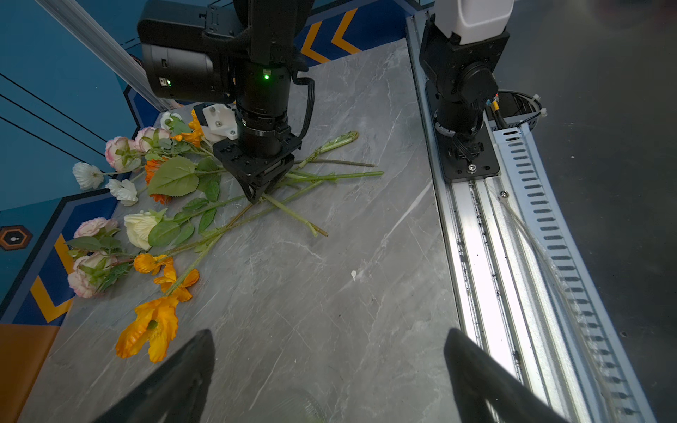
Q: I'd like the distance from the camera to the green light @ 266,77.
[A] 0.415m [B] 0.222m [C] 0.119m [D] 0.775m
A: B
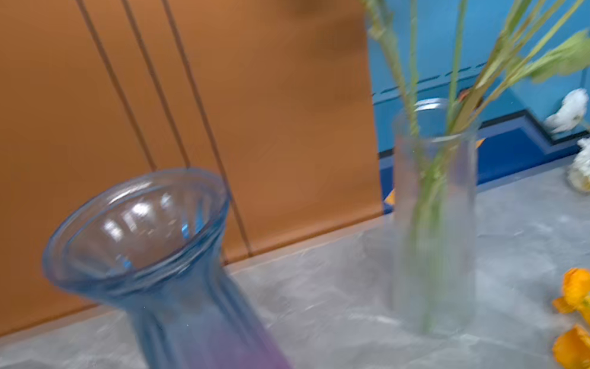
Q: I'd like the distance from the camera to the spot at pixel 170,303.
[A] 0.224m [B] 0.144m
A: A
